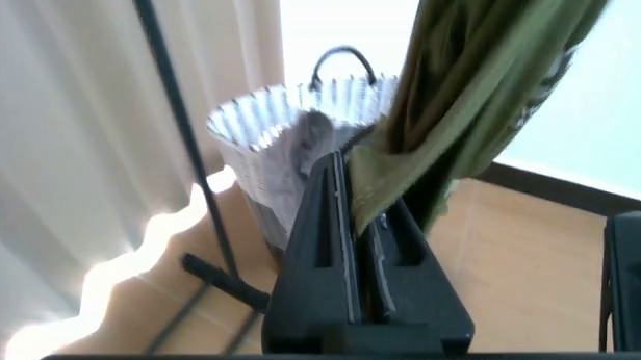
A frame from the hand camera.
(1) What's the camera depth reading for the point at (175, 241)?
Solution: Close to 37.7 inches.
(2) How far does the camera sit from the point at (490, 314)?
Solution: It's roughly 31.4 inches from the lens.
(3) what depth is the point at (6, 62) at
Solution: Roughly 21.1 inches from the viewpoint.
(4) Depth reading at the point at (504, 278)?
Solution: The camera is 34.3 inches from the point at (504, 278).
